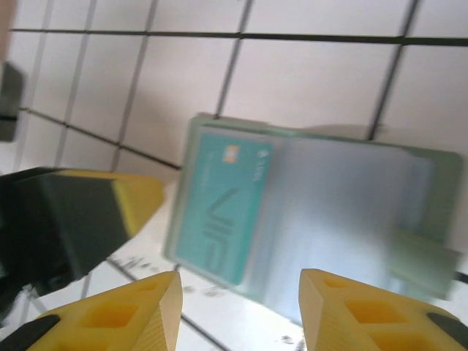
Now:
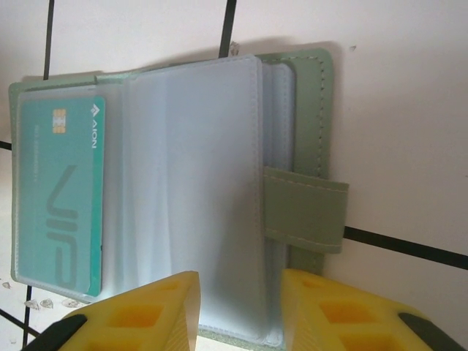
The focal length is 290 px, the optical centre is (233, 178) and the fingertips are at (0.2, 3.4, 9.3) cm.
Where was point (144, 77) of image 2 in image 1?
[307, 141]
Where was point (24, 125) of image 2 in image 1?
[200, 150]
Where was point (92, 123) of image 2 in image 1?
[257, 162]
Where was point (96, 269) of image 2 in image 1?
[241, 265]
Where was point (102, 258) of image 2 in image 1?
[248, 259]
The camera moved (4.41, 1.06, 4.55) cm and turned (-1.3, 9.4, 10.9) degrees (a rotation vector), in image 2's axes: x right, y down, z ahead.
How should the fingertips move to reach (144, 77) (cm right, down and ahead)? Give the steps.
Same point in image 1: (307, 141)
Lens distortion: small
Corrected for the turn = (307, 141) rotated by (1.3, -9.4, -10.9) degrees = (250, 127)
Parallax in x = 250 − 144 = 106 px
Pixels from centre = 250 − 233 = 17 px
Depth = (focal length × move right − pixels from centre × move ahead) / parallax = (290 × 4.41 − 17 × 4.55) / 106 = (1278.9 − 77.35) / 106 = 1201.55 / 106 = 11.3 cm
Right of the camera = (x − centre x) × depth / focal length = (144 − 233) × 11.3 / 290 = -3.5 cm
Down from the camera = (y − centre y) × depth / focal length = (77 − 178) × 11.3 / 290 = -3.9 cm
From the fingertips = (right, down, depth) − fingertips = (-3.5, -3.9, 11.3) − (0.2, 3.4, 9.3) = (-3.7, -7.3, 2.0) cm
Is that point where the fingertips would close? no
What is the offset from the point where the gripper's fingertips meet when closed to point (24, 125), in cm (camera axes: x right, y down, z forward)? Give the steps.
Same point in image 1: (200, 150)
Lens distortion: small
Corrected for the turn = (200, 150) rotated by (1.3, -9.4, -10.9) degrees = (145, 154)
Parallax in x = 145 − 24 = 121 px
Pixels from centre = 145 − 233 = -88 px
Depth = (focal length × move right − pixels from centre × move ahead) / parallax = (290 × 4.41 − (-88) × 4.55) / 121 = (1278.9 − (-400.4)) / 121 = 1679.3 / 121 = 13.9 cm
Right of the camera ≈ -10.2 cm
Down from the camera ≈ -2.6 cm
From the fingertips = (right, down, depth) − fingertips = (-10.2, -2.6, 13.9) − (0.2, 3.4, 9.3) = (-10.4, -6.0, 4.6) cm
Is that point where the fingertips would close? no
